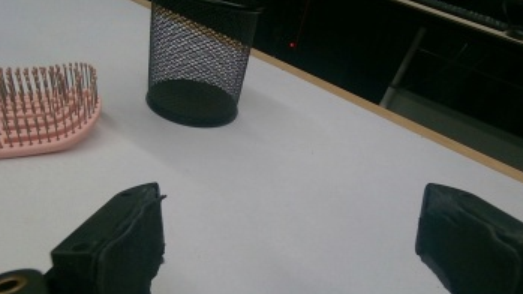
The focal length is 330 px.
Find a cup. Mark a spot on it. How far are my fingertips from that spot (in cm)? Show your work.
Where the fingertips would meet: at (287, 197), depth: about 11.2 cm
Cup: at (200, 66), depth: about 24.6 cm
Ahead = object depth - fingertip depth = 24.6 - 11.2 = 13.4 cm
Right of the fingertips: about -5.5 cm
Down from the fingertips: about -9.1 cm
Distance = sqrt(ahead^2 + right^2 + down^2) = sqrt(13.4^2 + (-5.5)^2 + (-9.1)^2) = 17.1 cm
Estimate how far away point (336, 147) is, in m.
0.308
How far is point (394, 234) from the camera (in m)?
0.229
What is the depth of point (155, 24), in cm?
24.3
